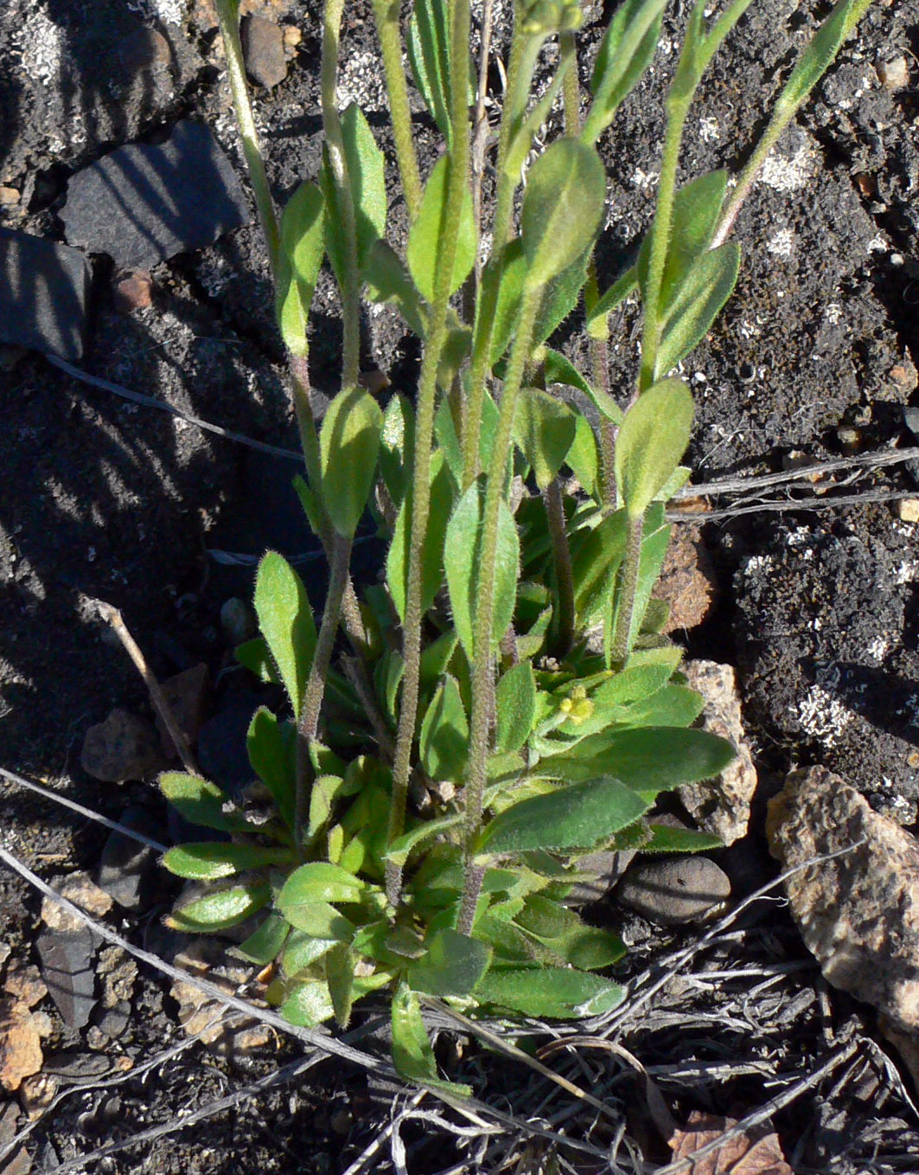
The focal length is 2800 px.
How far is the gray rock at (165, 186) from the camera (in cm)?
42.2
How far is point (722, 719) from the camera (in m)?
0.40
